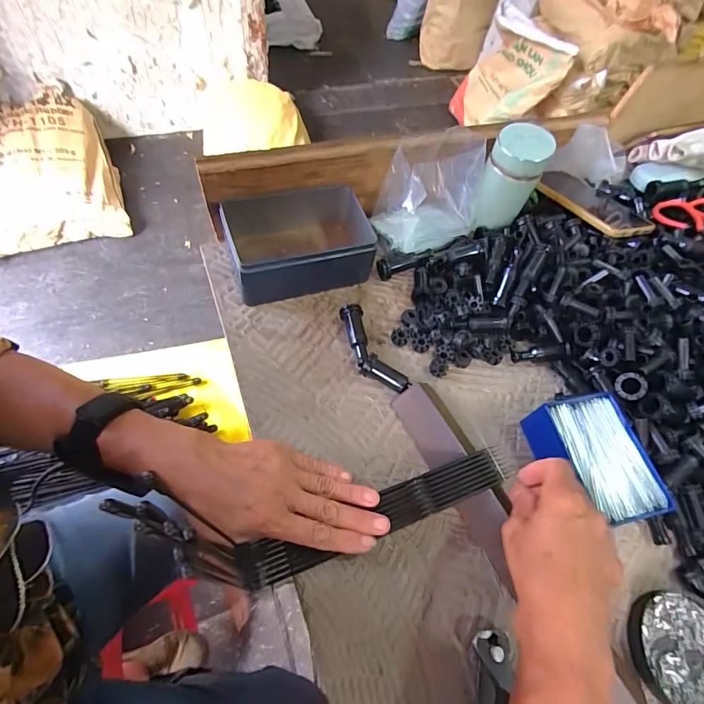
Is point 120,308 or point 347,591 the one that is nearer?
point 347,591

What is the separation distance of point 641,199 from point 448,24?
6.971 feet

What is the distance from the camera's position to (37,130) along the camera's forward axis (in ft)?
4.36

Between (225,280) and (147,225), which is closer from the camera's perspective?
(225,280)

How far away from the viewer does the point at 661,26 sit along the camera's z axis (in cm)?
151.6

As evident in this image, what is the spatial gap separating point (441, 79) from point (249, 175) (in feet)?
7.36

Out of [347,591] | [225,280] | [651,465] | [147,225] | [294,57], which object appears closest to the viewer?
[347,591]

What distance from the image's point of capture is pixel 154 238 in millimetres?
1418

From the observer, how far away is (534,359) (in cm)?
44.6

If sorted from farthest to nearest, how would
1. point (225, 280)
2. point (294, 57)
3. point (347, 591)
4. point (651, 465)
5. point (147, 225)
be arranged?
point (294, 57) → point (147, 225) → point (225, 280) → point (651, 465) → point (347, 591)

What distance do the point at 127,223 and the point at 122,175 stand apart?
273 millimetres

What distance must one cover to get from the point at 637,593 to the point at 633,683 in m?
0.07

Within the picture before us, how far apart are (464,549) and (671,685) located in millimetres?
177

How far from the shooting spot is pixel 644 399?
0.37 meters

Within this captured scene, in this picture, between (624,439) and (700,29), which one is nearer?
(624,439)

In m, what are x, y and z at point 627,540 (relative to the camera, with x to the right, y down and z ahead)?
(0.250, 0.170, 0.370)

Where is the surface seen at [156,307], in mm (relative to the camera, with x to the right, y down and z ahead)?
(-622, -141, 1300)

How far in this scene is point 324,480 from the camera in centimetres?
33.8

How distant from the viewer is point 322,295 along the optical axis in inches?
17.77

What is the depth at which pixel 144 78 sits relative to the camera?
1.45 metres

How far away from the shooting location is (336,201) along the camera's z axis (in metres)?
0.46

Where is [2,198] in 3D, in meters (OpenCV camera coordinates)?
(-1.063, -0.466, 1.244)
